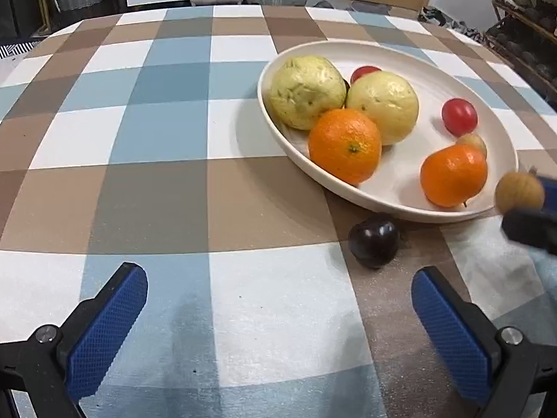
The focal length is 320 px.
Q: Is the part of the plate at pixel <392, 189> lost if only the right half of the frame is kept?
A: no
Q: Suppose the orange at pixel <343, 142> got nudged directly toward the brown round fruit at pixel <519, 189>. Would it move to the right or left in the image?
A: right
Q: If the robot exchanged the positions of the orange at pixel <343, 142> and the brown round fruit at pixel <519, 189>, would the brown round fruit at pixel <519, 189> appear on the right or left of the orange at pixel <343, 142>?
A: left
